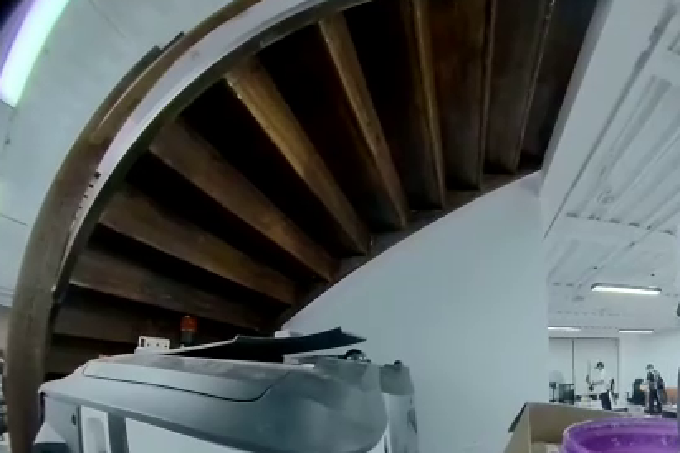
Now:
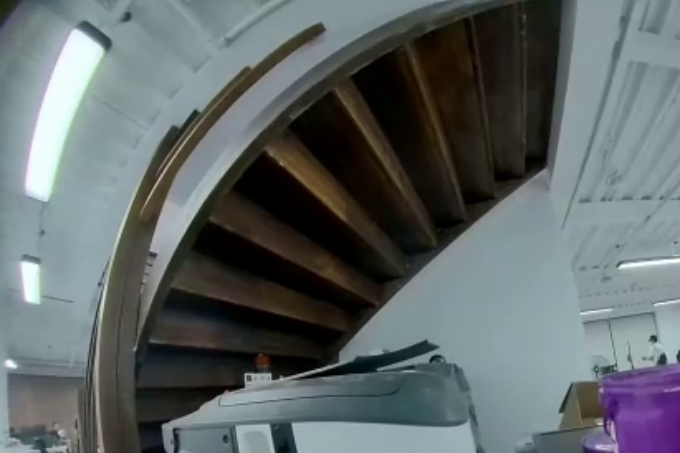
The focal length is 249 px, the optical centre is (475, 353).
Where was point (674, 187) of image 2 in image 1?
[664, 219]
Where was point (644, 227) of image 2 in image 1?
[626, 253]
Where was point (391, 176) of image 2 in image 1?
[365, 136]
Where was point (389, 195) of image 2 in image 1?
[360, 159]
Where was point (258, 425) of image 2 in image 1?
[99, 412]
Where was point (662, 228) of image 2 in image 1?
[643, 258]
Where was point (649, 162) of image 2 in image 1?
[645, 189]
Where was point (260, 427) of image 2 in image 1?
[100, 414]
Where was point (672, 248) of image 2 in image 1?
[648, 280]
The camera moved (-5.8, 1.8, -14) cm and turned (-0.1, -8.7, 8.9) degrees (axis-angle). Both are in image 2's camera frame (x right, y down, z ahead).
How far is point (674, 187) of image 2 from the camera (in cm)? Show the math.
In image 1: (664, 219)
Lens distortion: too large to triangulate
Estimated depth ≈ 186.9 cm
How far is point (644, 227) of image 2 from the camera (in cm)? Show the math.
In image 1: (626, 253)
Lens distortion: too large to triangulate
Estimated depth ≈ 258.2 cm
